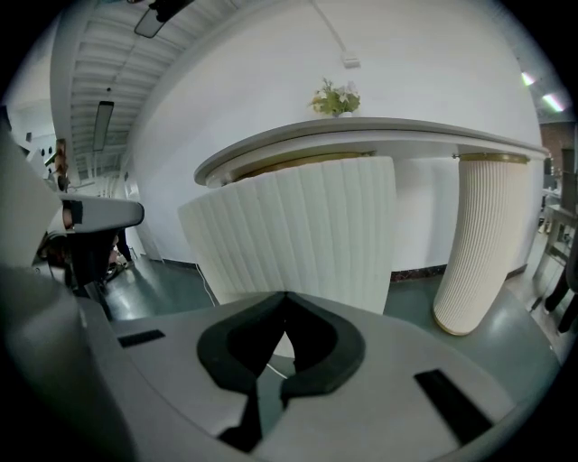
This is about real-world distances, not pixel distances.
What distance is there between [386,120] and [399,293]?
92.1cm

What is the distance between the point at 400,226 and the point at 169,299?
2037 millimetres

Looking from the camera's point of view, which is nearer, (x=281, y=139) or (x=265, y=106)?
(x=281, y=139)

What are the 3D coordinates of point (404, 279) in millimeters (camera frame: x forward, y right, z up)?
(695, 756, -338)

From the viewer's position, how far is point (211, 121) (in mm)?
814

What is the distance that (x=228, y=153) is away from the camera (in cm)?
16.0

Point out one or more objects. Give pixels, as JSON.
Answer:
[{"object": "ribbed white column", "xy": [479, 243]}]

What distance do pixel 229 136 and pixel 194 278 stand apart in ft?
4.845

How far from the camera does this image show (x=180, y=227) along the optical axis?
136.7 cm

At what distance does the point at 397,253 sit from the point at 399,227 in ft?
0.533

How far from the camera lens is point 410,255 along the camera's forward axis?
65.3 cm

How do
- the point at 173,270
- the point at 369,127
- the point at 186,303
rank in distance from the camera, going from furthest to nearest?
the point at 173,270 → the point at 186,303 → the point at 369,127

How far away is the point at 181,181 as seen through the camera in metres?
1.124

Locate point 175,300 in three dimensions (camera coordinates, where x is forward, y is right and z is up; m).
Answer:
(1.014, -1.096, -0.721)

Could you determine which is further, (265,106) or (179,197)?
(179,197)

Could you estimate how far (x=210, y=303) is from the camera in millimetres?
950

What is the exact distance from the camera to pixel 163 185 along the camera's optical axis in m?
1.259

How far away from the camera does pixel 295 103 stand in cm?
61.8
